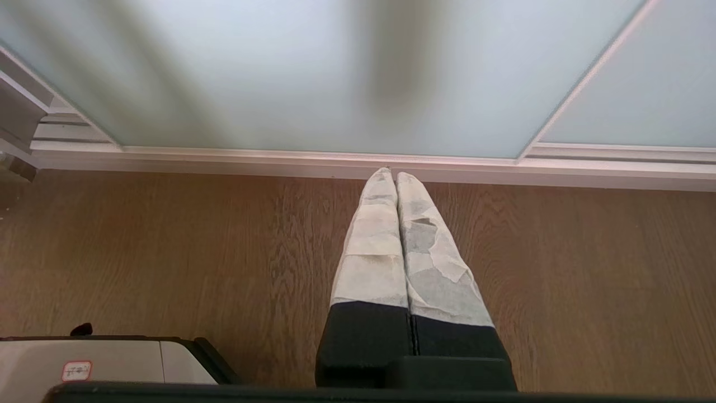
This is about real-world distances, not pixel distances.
Point (52,116) and point (71,233): distance?

26.1 cm

What is the Euclidean distance between point (33,292) and point (343,167)?

67.1 cm

Please give distance of point (679,373) from point (320,225).

77.8 cm

Is it point (552,114) or point (33,292) that's closer to the camera?

Point (552,114)

Where along the depth axis is point (320,225), counting from the camera?

77.8 cm

Where along the depth axis is point (71,233), counting from the camera?

75.9 cm

